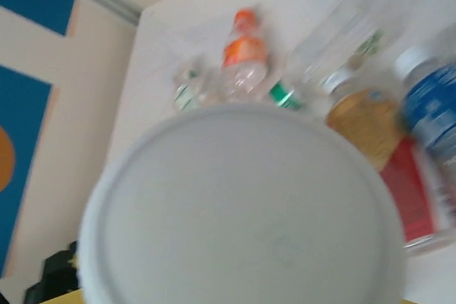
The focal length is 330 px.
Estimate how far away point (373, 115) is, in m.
0.276
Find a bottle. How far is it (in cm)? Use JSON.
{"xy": [244, 70], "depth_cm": 41.0}
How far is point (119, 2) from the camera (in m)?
0.766
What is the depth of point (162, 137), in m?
0.065
